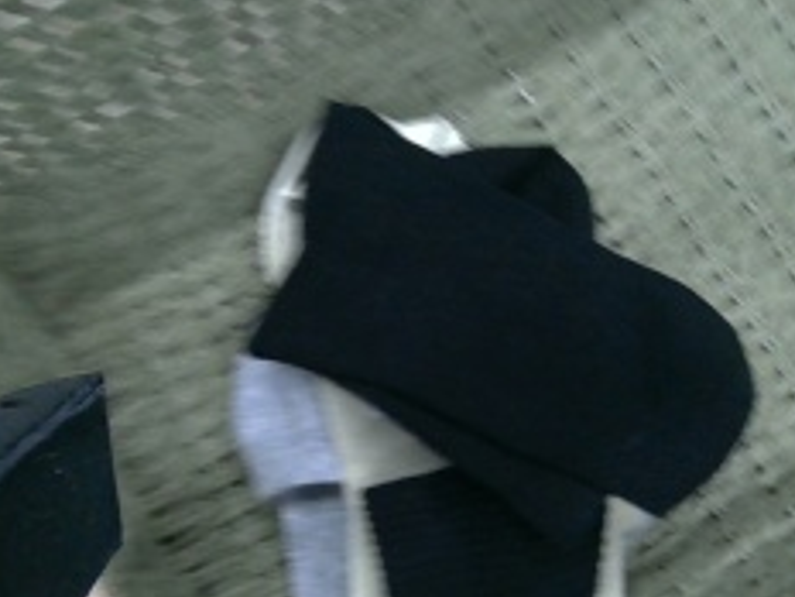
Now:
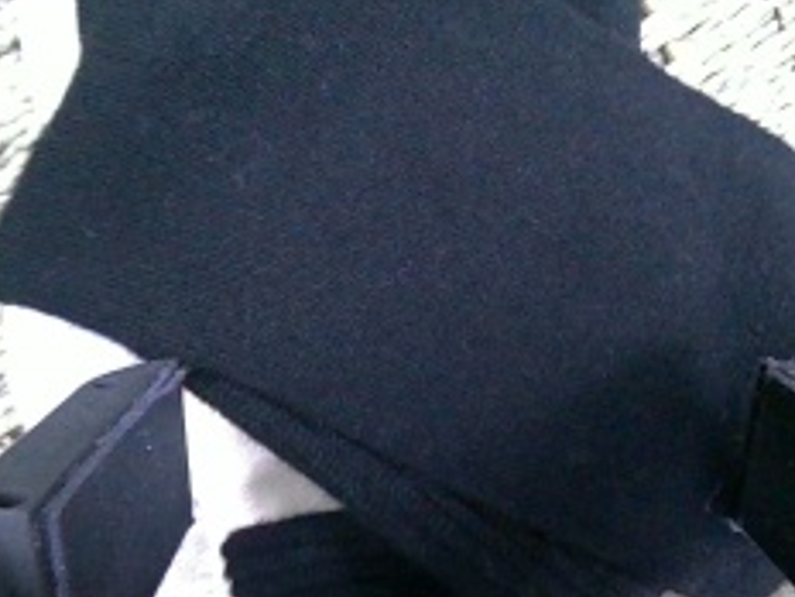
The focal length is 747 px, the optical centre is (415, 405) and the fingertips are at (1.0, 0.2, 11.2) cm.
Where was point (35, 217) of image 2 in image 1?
[283, 315]
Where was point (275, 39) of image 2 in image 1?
[396, 239]
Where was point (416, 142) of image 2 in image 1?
[470, 279]
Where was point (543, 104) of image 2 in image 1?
[537, 262]
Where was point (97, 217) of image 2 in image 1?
[312, 316]
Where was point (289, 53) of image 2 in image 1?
[403, 245]
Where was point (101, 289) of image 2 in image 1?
[313, 350]
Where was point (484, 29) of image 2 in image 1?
[510, 234]
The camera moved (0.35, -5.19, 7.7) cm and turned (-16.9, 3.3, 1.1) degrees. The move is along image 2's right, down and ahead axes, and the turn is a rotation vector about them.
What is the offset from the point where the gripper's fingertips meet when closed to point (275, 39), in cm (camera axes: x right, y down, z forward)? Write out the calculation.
In image 1: (396, 239)
Lens distortion: small
Corrected for the turn = (396, 239) rotated by (16.9, -3.3, -1.1) degrees = (342, -17)
Parallax in x = 342 - 275 = 67 px
Pixels from centre = 342 - 415 = -73 px
Depth = (focal length * move right - pixels from centre * move ahead) / parallax = (747 * 0.35 - (-73) * 7.7) / 67 = (261.45 - (-562.1)) / 67 = 823.55 / 67 = 12.3 cm
Right of the camera = (x - centre x) * depth / focal length = (275 - 415) * 12.3 / 747 = -2.3 cm
Down from the camera = (y - centre y) * depth / focal length = (39 - 405) * 12.3 / 747 = -6.0 cm
Offset = (right, down, depth) - fingertips = (-2.3, -6.0, 12.3) - (1.0, 0.2, 11.2) = (-3.3, -6.2, 1.1) cm
Would closing now pinch that exact spot? no
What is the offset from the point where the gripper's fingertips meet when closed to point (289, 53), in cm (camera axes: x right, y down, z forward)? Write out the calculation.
In image 1: (403, 245)
Lens distortion: small
Corrected for the turn = (403, 245) rotated by (16.9, -3.3, -1.1) degrees = (350, -9)
Parallax in y = -9 - 53 = -62 px
Pixels from centre = -9 - 405 = -414 px
Depth = (focal length * move down - pixels from centre * move ahead) / parallax = (747 * (-5.19) - (-414) * 7.7) / (-62) = (-3876.93 - (-3187.8)) / (-62) = -689.13 / (-62) = 11.1 cm
Right of the camera = (x - centre x) * depth / focal length = (289 - 415) * 11.1 / 747 = -1.9 cm
Down from the camera = (y - centre y) * depth / focal length = (53 - 405) * 11.1 / 747 = -5.2 cm
Offset = (right, down, depth) - fingertips = (-1.9, -5.2, 11.1) - (1.0, 0.2, 11.2) = (-2.9, -5.4, -0.1) cm
Would closing now pinch that exact spot? no
